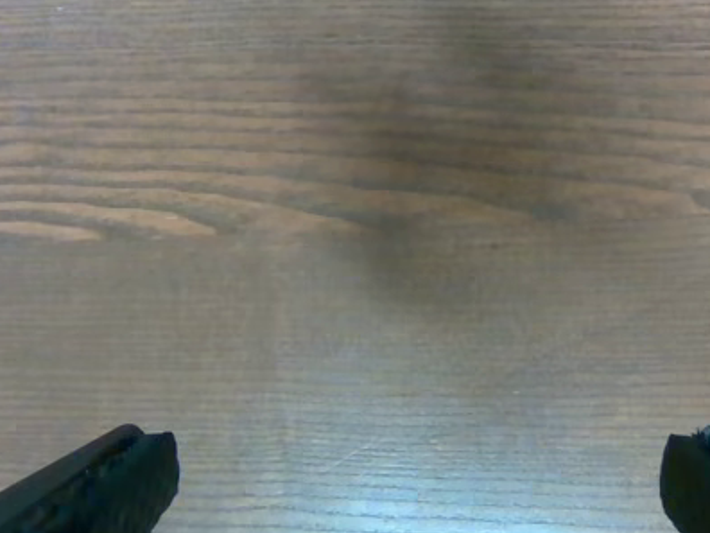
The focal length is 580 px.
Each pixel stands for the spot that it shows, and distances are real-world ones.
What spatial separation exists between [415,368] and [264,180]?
0.124 m

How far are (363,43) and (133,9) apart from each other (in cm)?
13.4

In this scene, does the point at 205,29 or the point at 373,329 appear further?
the point at 205,29

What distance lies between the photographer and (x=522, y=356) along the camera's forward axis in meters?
0.274

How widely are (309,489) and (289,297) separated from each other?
3.62 inches

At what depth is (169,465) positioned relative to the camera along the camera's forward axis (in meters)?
0.104

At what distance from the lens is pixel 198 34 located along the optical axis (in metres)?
0.331

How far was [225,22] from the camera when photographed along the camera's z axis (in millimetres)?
330

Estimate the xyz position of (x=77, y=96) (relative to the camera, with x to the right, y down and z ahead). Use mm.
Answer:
(-151, -94, 336)

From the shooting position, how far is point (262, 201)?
12.13 inches

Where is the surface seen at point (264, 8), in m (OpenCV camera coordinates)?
(-0.050, -0.144, 0.328)

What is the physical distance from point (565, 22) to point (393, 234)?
148 millimetres

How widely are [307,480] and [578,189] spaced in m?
0.194

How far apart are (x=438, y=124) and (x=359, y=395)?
143 millimetres

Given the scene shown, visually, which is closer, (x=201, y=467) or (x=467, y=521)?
(x=467, y=521)

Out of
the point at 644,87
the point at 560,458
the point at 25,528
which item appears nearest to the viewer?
the point at 25,528

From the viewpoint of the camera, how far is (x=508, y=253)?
28.3 centimetres

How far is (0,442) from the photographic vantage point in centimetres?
30.8

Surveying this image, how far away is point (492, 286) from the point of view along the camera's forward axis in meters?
0.282

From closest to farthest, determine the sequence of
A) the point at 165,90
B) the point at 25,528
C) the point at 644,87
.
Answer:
1. the point at 25,528
2. the point at 644,87
3. the point at 165,90

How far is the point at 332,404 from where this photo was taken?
0.285 m

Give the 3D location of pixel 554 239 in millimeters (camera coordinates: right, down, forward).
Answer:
(99, -13, 280)

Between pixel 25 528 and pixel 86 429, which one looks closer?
pixel 25 528
